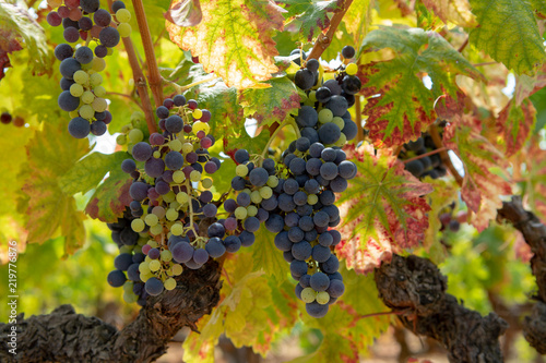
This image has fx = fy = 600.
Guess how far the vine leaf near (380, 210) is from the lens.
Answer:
~556 mm
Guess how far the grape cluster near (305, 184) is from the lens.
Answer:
~450 mm
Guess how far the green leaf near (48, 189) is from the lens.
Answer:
~599 mm
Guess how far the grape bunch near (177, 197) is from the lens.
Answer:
~444 mm
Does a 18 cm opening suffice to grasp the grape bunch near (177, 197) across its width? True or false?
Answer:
true
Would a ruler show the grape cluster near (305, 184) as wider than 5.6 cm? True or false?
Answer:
true
